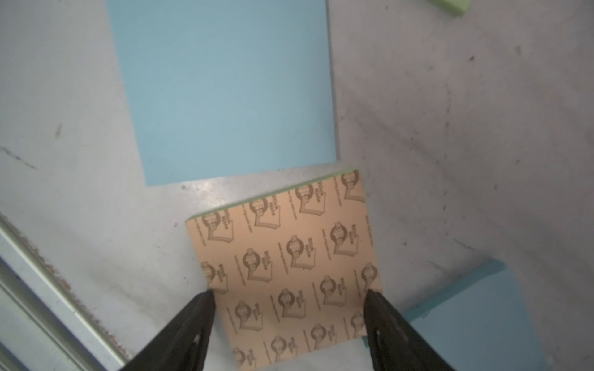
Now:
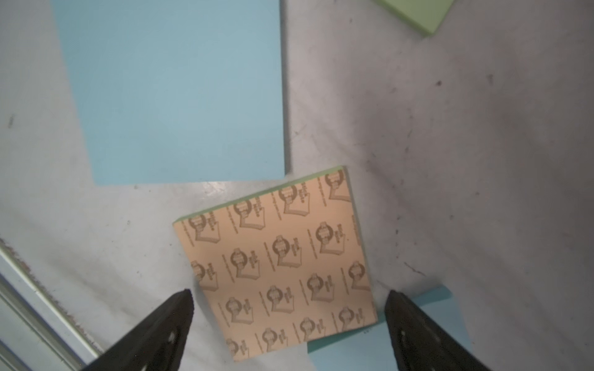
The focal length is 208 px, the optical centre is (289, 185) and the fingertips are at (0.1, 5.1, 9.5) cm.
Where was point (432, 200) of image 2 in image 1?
[475, 172]
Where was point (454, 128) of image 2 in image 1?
[490, 100]
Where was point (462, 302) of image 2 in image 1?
[517, 275]
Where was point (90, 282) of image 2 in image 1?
[134, 295]
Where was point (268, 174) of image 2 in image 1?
[319, 159]
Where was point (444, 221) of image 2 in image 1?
[488, 193]
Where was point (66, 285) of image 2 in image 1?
[107, 301]
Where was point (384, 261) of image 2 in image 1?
[433, 239]
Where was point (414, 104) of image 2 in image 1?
[450, 80]
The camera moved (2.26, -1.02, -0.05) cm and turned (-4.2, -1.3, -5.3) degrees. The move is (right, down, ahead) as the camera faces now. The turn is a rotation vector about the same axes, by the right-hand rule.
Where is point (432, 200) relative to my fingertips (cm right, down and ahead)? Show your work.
In image 1: (475, 172)
Lens distortion: small
Corrected for the turn = (475, 172) rotated by (4.2, 1.3, 5.3) degrees = (486, 174)
Disparity in x = 486 - 432 = 54 px
Pixels from centre = 486 - 289 = 197 px
Depth = (focal length × move right - pixels from centre × move ahead) / disparity = (208 × 2.26 - 197 × (-0.05)) / 54 = (470.08 - (-9.85)) / 54 = 479.93 / 54 = 8.9 cm
Right of the camera = (x - centre x) × depth / focal length = (432 - 289) × 8.9 / 208 = 6.1 cm
Down from the camera = (y - centre y) × depth / focal length = (200 - 185) × 8.9 / 208 = 0.6 cm
Offset = (right, down, depth) - fingertips = (6.1, 0.6, 8.9) - (0.1, 5.1, 9.5) = (6.0, -4.5, -0.6) cm
If I closed now, would that point be between the fingertips? no
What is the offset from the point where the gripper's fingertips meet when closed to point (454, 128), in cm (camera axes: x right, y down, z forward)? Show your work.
In image 1: (490, 100)
Lens distortion: small
Corrected for the turn = (490, 100) rotated by (4.2, 1.3, 5.3) degrees = (514, 100)
Disparity in x = 514 - 454 = 60 px
Pixels from centre = 514 - 289 = 225 px
Depth = (focal length × move right - pixels from centre × move ahead) / disparity = (208 × 2.26 - 225 × (-0.05)) / 60 = (470.08 - (-11.25)) / 60 = 481.33 / 60 = 8.0 cm
Right of the camera = (x - centre x) × depth / focal length = (454 - 289) × 8.0 / 208 = 6.3 cm
Down from the camera = (y - centre y) × depth / focal length = (128 - 185) × 8.0 / 208 = -2.2 cm
Offset = (right, down, depth) - fingertips = (6.3, -2.2, 8.0) - (0.1, 5.1, 9.5) = (6.2, -7.3, -1.5) cm
If I closed now, would that point be between the fingertips? no
